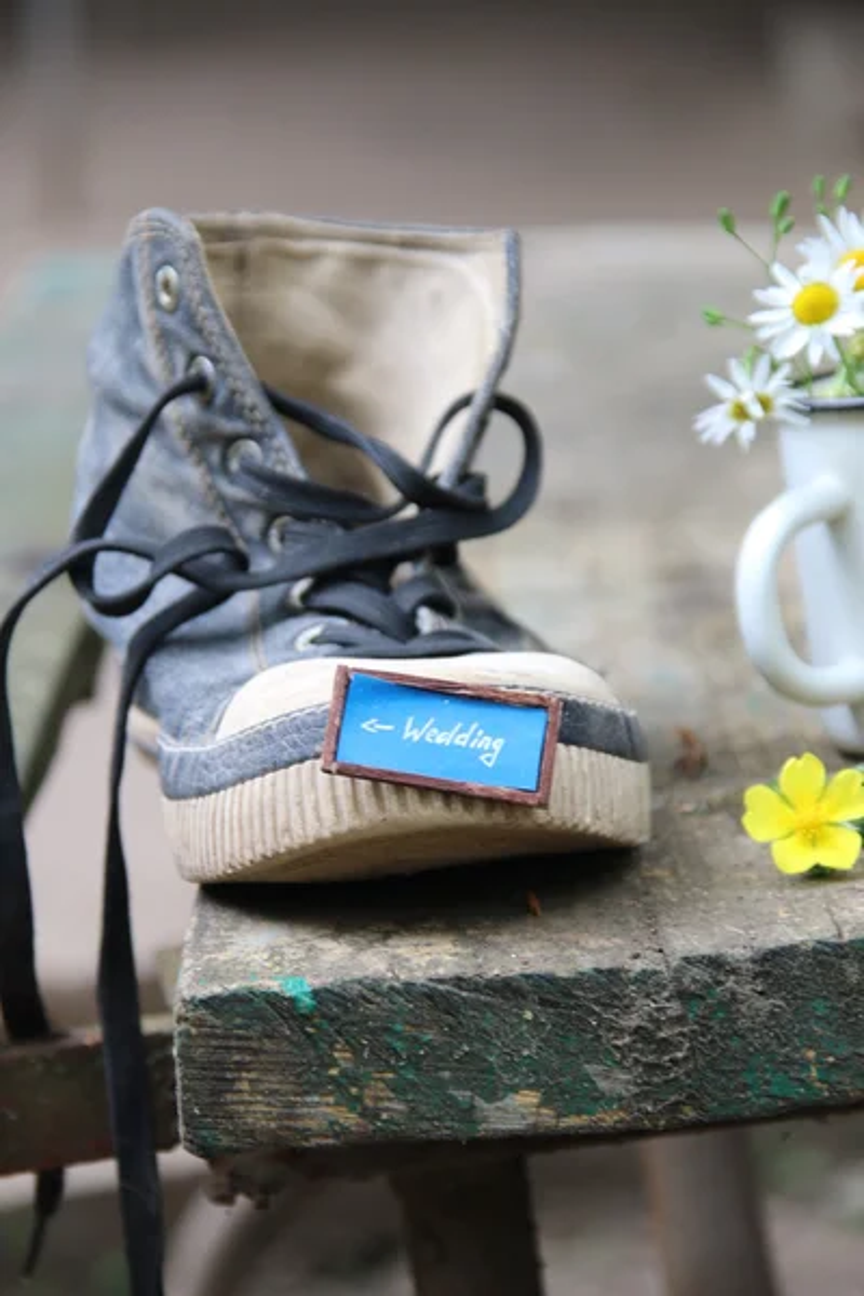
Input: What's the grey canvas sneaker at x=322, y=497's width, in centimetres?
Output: About 10.4 centimeters.
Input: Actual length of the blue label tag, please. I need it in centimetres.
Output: Around 4.3 centimeters long.
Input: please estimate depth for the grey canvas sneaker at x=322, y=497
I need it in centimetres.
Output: It's 61.4 centimeters away.
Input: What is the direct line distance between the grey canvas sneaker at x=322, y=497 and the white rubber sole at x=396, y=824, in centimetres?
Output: The distance is about 13.1 centimeters.
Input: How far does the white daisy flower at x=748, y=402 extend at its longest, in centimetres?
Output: It comes to about 2.4 centimeters.
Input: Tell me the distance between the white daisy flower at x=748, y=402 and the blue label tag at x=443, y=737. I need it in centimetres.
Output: It's about 12.6 centimeters.
